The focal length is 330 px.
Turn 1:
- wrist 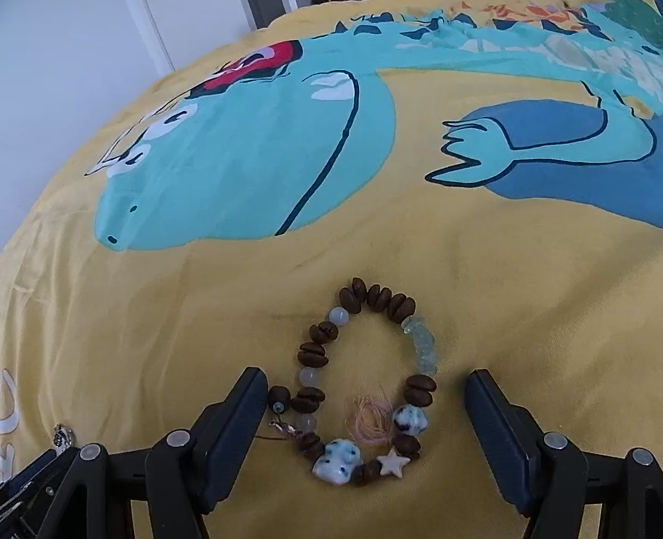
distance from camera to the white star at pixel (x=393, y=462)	9.2 cm.
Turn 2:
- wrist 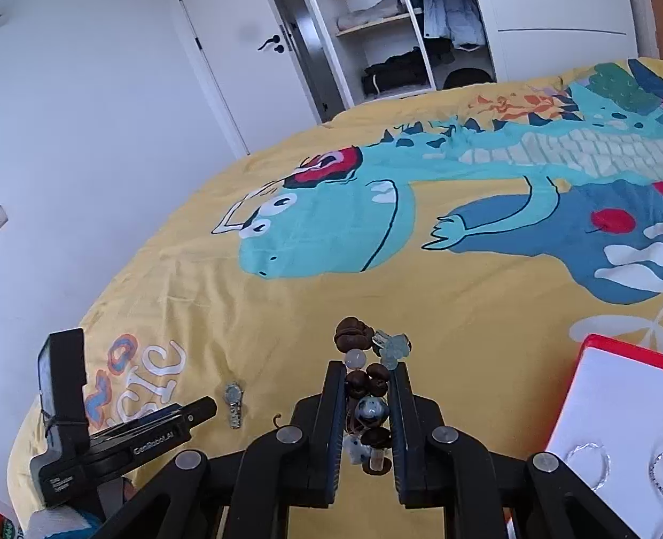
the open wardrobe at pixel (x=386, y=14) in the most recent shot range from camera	114.4 cm.
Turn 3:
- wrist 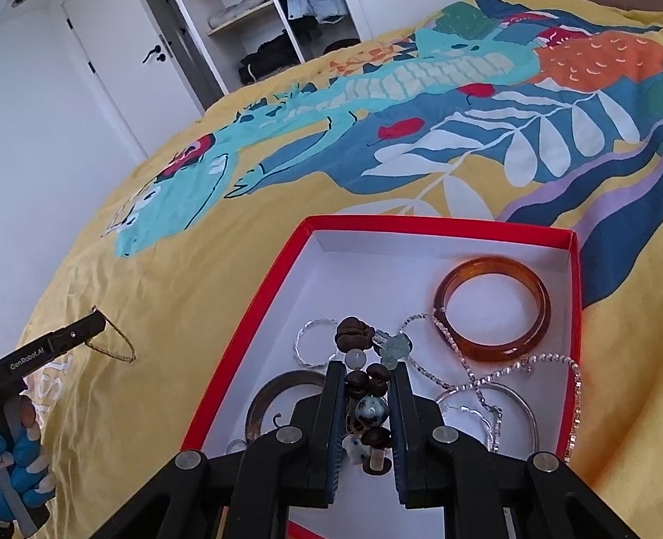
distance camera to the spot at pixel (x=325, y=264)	27.9 cm.
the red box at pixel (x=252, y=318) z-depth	22.9 cm.
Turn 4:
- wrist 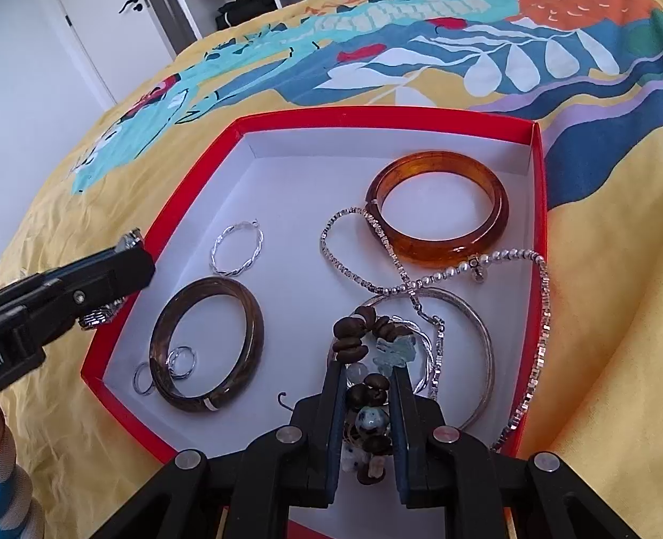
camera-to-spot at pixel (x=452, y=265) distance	14.6 cm.
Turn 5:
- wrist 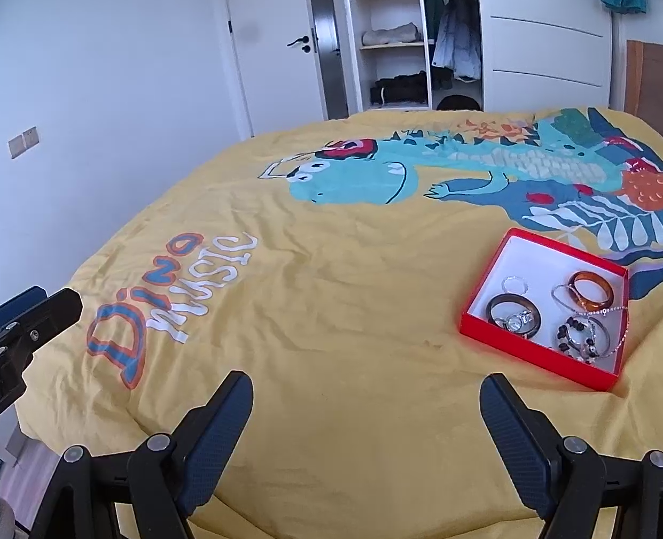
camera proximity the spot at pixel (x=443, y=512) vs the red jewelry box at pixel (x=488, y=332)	The spot at pixel (x=443, y=512).
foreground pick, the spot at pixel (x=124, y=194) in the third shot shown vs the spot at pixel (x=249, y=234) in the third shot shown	The spot at pixel (x=249, y=234) in the third shot shown.
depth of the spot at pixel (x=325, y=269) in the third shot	27.5 cm.
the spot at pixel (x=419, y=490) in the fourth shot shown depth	5.8 cm.
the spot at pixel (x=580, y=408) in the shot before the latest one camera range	8.1 cm.
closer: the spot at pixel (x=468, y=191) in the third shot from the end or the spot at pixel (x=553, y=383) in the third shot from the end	The spot at pixel (x=553, y=383) in the third shot from the end.
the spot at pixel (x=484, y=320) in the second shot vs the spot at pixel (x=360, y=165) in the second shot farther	The spot at pixel (x=360, y=165) in the second shot.
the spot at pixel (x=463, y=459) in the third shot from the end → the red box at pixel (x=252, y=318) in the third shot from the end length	18.8 cm.
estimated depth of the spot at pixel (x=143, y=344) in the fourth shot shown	18.3 cm.
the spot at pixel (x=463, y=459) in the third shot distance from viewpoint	6.2 cm.
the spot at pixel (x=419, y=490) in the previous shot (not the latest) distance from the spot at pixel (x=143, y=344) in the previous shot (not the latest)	18.7 cm.
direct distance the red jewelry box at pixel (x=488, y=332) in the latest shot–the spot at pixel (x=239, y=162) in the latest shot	105.3 cm.
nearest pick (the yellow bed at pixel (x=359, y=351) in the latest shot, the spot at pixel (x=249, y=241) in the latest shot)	The yellow bed at pixel (x=359, y=351) in the latest shot.
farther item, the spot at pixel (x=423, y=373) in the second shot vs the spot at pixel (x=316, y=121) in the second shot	The spot at pixel (x=316, y=121) in the second shot.
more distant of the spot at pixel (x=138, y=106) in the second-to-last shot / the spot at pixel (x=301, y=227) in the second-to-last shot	The spot at pixel (x=138, y=106) in the second-to-last shot.
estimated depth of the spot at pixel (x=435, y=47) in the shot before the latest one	28.2 cm.
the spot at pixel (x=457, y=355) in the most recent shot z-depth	34.5 cm.
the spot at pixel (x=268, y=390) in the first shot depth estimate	11.8 cm.
